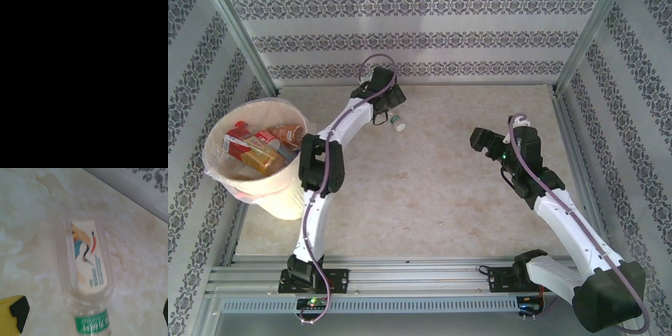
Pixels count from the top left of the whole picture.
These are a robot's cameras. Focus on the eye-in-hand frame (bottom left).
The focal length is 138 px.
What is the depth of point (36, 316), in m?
0.171
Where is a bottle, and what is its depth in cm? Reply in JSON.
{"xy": [86, 273], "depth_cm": 16.4}
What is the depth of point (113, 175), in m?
0.236
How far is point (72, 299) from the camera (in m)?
0.189
